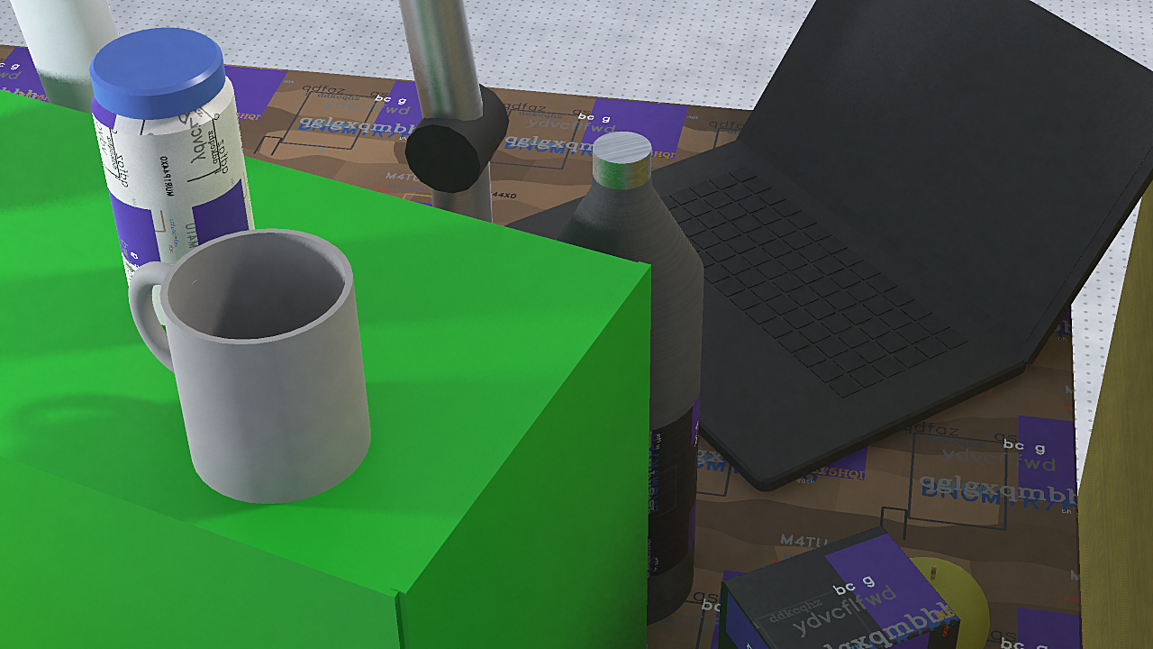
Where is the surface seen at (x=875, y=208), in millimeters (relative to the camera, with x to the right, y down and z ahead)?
(224, -87, 1370)

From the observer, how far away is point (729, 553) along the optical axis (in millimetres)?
1133

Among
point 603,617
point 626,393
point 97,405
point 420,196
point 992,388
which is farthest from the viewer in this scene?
point 420,196

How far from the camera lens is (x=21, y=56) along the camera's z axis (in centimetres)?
162.8

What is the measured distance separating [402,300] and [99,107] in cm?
16.8

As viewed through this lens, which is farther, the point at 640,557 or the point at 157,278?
the point at 640,557

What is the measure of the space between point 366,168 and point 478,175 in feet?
0.88

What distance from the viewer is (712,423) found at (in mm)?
1210

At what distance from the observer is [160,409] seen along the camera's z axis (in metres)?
0.81

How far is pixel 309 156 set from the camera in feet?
4.90

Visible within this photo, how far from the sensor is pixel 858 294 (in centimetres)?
131.6

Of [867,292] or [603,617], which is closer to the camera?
[603,617]

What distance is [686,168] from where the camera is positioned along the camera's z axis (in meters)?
1.45

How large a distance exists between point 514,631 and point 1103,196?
0.59m

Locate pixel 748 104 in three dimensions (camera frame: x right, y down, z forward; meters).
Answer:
(0.257, -0.330, 2.733)

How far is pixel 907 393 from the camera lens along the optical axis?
123.1 centimetres

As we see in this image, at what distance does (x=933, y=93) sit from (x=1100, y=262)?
3.759ft
